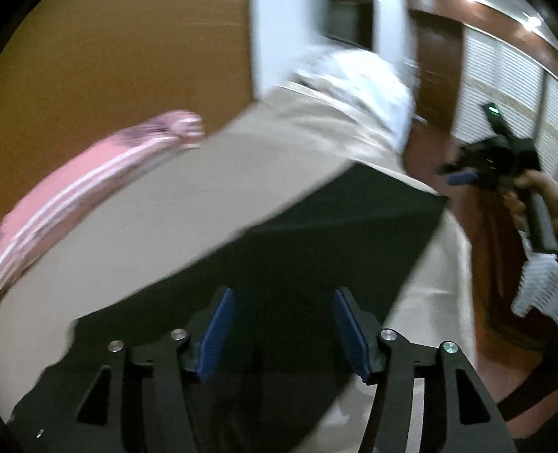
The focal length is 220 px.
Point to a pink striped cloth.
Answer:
(81, 190)

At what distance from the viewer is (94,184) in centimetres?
33.3

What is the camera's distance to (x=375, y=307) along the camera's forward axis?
0.186m

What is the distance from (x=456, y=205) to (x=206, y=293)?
5.558 feet

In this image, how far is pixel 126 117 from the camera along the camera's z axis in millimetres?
461

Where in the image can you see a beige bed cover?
(154, 223)

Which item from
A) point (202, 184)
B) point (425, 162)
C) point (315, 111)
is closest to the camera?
point (202, 184)

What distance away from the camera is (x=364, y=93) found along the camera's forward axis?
2.537 ft

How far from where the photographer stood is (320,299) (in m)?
0.198

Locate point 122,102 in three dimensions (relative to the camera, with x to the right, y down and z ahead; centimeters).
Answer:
(-43.0, -34.3, 42.9)

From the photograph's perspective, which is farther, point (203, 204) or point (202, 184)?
point (202, 184)

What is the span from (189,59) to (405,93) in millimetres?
966

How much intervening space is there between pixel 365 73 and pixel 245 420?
1.231 metres

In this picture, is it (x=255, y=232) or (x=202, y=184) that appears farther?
(x=202, y=184)

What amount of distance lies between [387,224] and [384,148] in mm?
526

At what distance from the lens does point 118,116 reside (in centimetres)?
43.9

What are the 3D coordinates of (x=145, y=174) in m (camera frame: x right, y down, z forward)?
(-0.308, -0.120, 0.435)

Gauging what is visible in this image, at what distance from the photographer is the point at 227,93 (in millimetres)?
692

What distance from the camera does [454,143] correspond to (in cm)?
235.3

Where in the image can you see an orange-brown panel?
[118,60]
